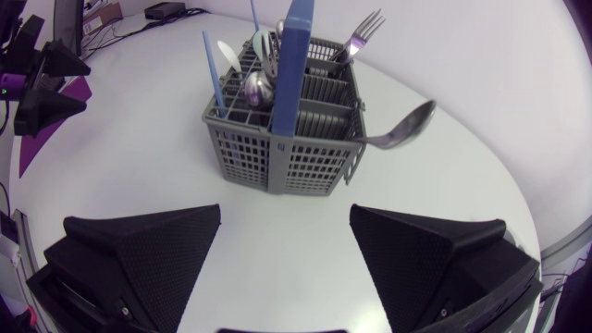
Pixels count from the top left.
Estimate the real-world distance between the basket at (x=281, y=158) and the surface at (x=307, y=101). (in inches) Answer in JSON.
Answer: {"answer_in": 2.8}
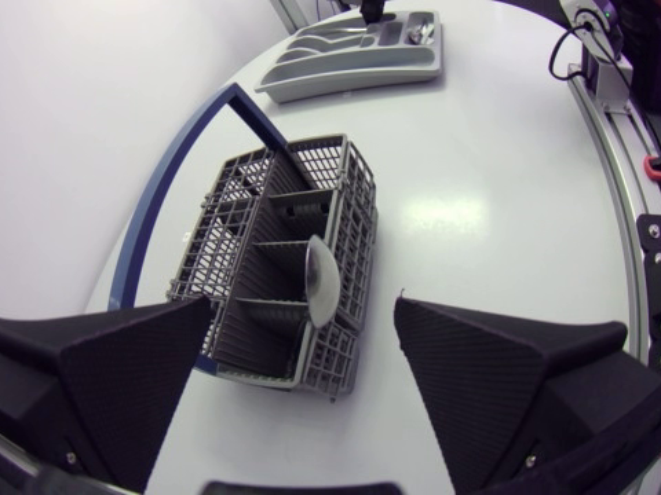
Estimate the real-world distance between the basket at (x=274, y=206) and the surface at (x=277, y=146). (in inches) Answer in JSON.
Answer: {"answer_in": 2.5}
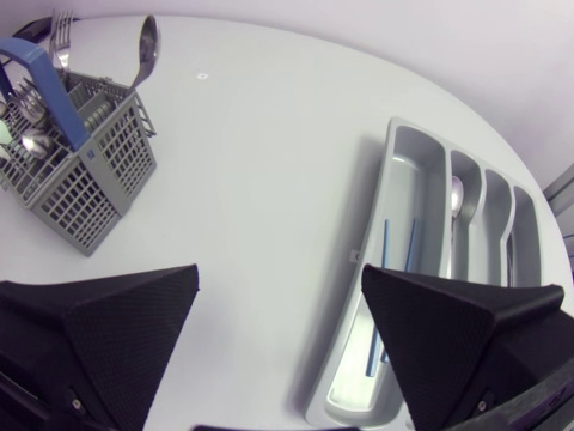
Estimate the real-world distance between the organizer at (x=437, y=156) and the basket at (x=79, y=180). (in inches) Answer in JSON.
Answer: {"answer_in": 16.1}
